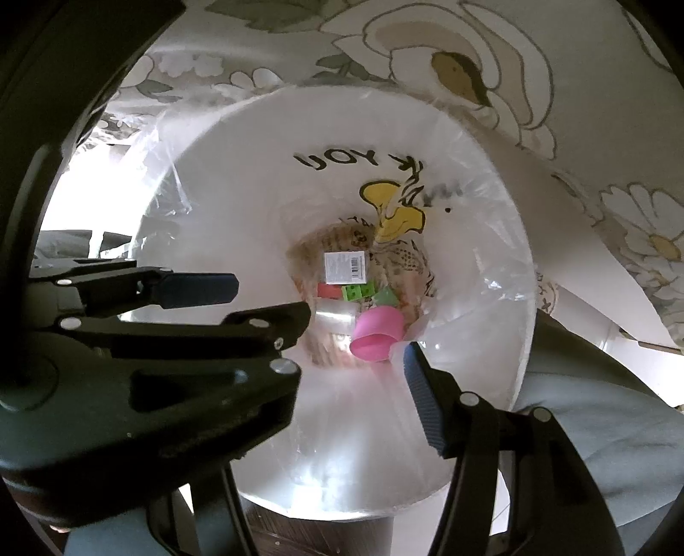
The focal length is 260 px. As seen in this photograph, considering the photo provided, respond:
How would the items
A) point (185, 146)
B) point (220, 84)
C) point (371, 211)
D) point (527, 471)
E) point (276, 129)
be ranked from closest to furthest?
point (527, 471) → point (220, 84) → point (185, 146) → point (276, 129) → point (371, 211)

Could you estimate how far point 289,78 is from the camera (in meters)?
0.104

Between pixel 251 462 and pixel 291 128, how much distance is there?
22.4cm

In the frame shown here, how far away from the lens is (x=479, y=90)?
0.065m

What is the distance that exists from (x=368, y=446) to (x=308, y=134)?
0.219 meters

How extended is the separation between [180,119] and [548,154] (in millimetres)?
189

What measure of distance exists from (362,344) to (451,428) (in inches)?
9.94

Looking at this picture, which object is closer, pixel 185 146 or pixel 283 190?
pixel 185 146

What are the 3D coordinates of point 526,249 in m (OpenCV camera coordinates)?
(0.074, -0.014, 0.088)

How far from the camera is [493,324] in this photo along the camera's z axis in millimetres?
112

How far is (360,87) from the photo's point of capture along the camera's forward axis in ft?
0.341

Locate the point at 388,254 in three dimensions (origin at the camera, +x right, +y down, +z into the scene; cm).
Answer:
(5.9, -4.1, 35.0)

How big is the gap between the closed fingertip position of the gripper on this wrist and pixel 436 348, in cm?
7.5

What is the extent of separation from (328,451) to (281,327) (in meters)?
0.125

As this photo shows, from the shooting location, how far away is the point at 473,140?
0.306 ft

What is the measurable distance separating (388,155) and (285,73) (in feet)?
0.287

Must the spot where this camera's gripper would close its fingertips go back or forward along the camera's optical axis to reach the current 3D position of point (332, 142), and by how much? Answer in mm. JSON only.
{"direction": "forward", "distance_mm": 31}

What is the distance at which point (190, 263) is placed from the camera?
0.172 metres

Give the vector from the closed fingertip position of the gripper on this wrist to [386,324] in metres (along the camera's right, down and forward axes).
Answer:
(0.049, 0.012, 0.182)

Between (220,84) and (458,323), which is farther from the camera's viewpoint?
(458,323)

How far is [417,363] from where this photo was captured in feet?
0.323

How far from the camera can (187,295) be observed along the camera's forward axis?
0.120 metres

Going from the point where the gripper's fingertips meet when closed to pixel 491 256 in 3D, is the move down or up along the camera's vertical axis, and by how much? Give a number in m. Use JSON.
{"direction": "up", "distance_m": 0.050}

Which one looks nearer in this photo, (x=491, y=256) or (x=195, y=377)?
(x=195, y=377)

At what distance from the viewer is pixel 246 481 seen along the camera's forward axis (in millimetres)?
124

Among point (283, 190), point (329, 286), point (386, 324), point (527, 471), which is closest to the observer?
point (527, 471)

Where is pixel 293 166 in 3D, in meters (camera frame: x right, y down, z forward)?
(-0.041, -0.093, 0.187)
